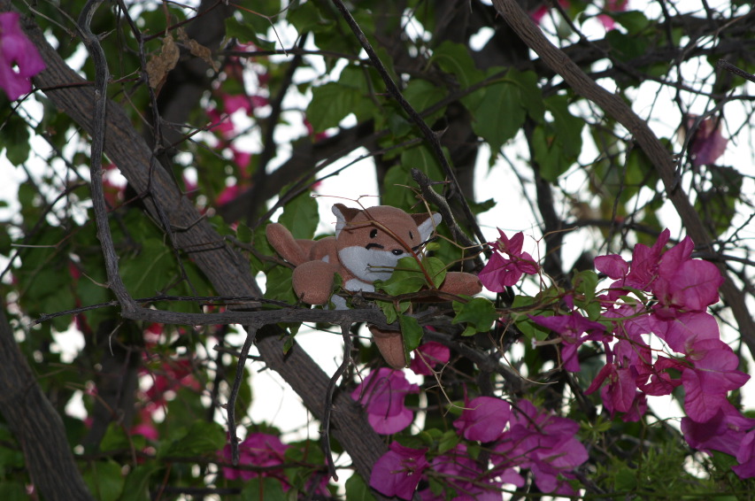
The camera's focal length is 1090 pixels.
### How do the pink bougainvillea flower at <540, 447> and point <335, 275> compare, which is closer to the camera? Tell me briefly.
Point <335, 275>, by the look of it.

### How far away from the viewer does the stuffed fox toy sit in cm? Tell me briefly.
Approximately 57.0 centimeters.

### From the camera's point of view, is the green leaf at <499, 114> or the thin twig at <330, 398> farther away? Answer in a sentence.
My answer is the green leaf.

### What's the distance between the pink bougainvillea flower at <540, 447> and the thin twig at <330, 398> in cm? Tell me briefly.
Roughly 17.0 centimeters.

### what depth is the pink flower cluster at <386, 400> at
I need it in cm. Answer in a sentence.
It's about 72.1 centimeters away.

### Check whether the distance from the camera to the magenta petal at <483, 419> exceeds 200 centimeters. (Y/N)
N.

